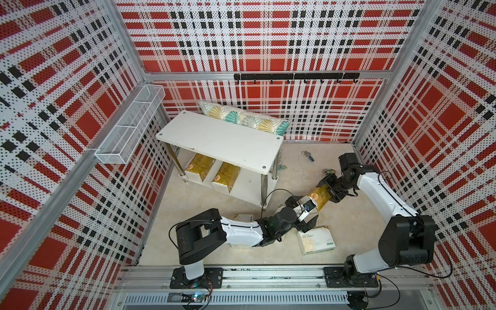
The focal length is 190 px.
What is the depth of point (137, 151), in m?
0.883
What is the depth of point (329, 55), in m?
0.865
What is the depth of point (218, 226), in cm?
49.2
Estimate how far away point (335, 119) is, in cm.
116.5
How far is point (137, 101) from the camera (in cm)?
80.9
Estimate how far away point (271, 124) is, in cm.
79.2
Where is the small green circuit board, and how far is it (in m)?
(186, 297), 0.733 m
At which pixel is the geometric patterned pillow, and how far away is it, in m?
(275, 126), 0.783 m
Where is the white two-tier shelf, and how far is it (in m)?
(241, 161), 0.694 m
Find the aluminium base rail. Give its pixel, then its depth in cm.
(181, 288), 72.7 cm
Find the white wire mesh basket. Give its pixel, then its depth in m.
(118, 146), 0.702 m
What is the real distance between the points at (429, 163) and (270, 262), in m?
0.749
